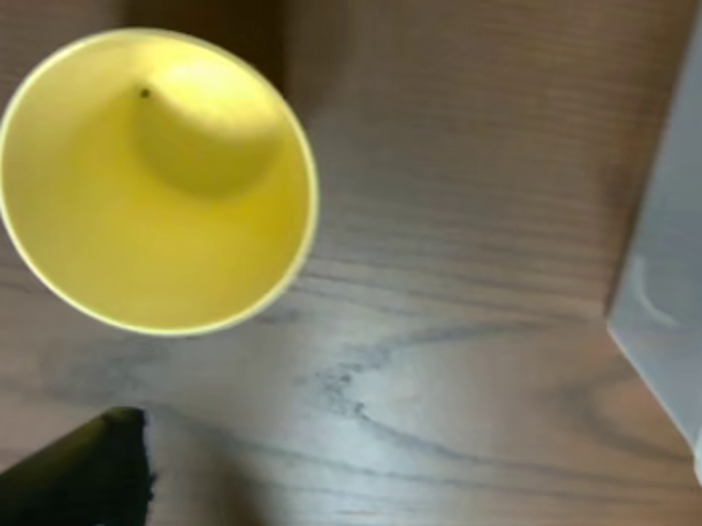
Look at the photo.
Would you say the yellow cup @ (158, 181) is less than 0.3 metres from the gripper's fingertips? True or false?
True
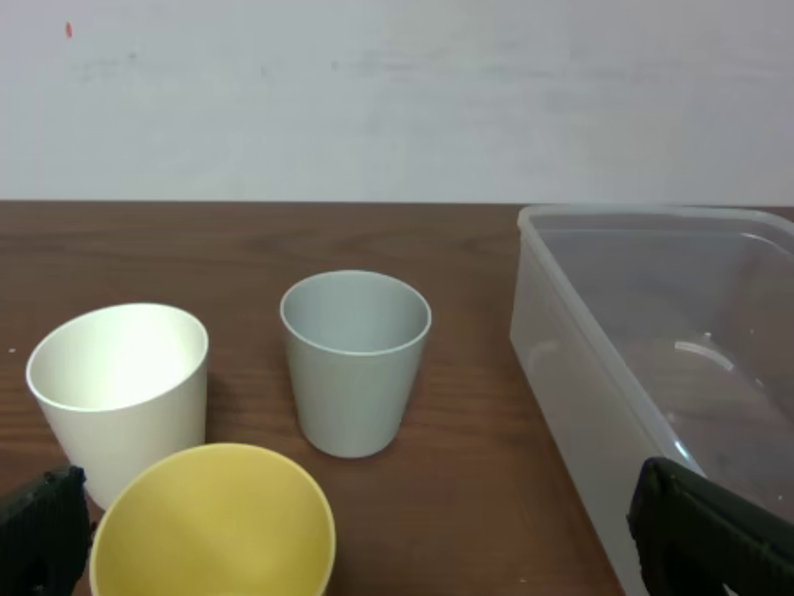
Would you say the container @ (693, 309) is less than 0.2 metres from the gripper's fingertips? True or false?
False
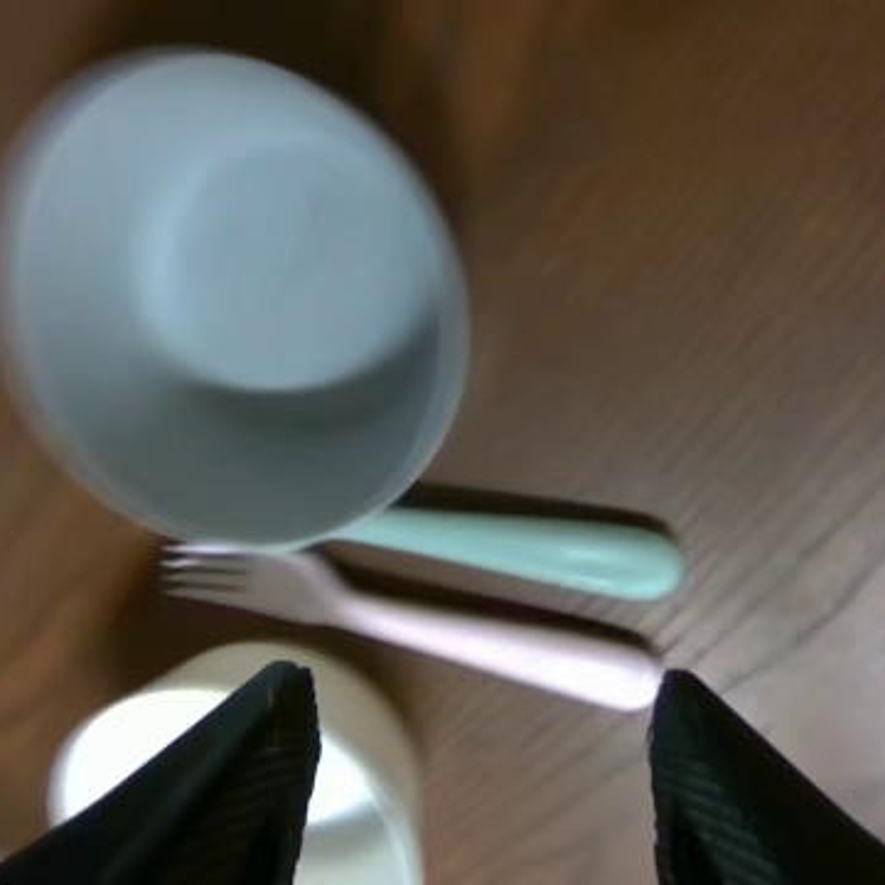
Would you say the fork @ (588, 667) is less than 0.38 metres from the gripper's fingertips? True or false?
True
